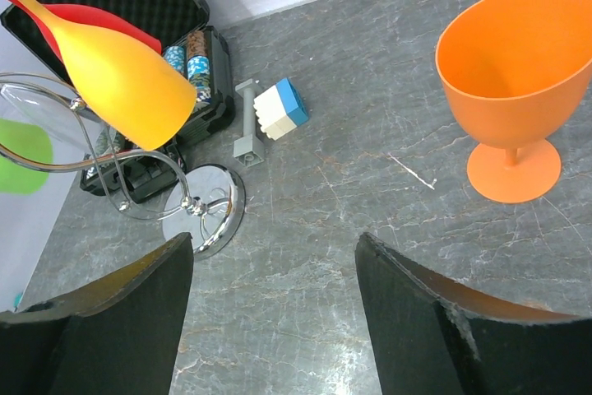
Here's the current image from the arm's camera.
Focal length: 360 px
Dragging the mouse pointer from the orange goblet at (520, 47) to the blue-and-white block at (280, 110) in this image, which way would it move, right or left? Left.
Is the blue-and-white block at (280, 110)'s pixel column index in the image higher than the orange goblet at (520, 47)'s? No.
